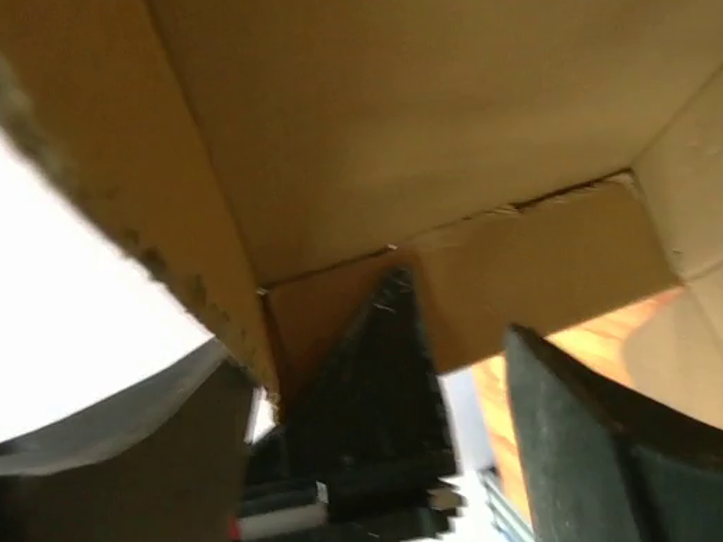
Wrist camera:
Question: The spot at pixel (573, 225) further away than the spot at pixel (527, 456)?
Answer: yes

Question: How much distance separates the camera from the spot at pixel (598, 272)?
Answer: 26.0 centimeters

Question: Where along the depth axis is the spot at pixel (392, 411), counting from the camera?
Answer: 22.9 centimeters

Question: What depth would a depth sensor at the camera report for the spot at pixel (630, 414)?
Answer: 8.6 centimeters

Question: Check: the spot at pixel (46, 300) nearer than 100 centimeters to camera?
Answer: yes

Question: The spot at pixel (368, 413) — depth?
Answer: 22.8 centimeters

